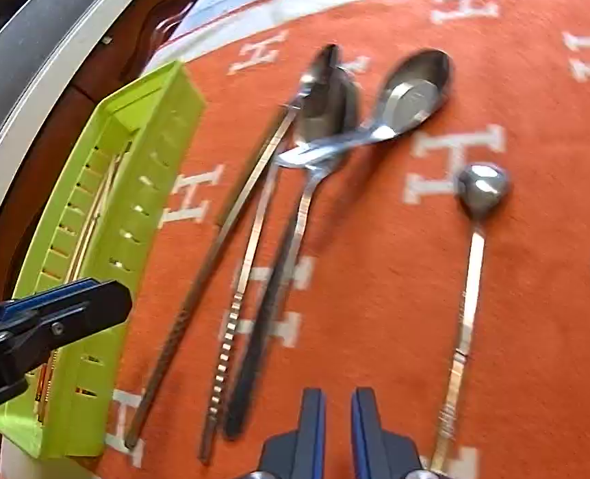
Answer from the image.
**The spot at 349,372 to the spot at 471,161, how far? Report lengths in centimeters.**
roughly 11.4 cm

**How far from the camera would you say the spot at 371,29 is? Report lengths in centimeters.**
roughly 27.7 cm

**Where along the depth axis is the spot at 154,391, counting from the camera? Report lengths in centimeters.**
roughly 21.5 cm

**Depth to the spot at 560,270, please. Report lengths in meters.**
roughly 0.141 m

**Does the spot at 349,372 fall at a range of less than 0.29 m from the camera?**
yep

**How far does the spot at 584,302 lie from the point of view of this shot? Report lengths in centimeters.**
roughly 13.0 cm

